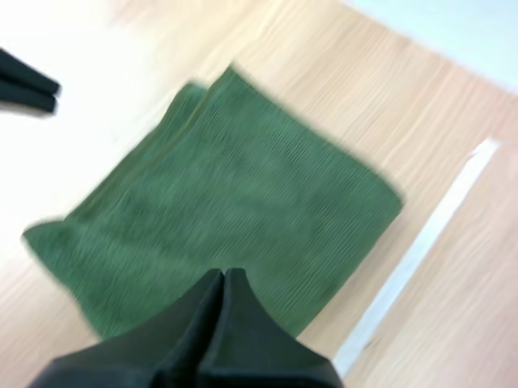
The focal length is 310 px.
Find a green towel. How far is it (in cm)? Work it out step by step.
Pixel: (232, 185)
Edge pixels: (102, 336), (320, 138)
Apparent size = sqrt((320 - 102)^2 + (336 - 138)^2) = 294 px
True size ≈ 19.4 cm
Distance from the camera = focal length * true size / apparent size = 310 * 19.4 / 294 = 20.5 cm
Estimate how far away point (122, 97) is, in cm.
25.9
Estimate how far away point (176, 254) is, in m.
0.211
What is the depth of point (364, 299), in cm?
20.3
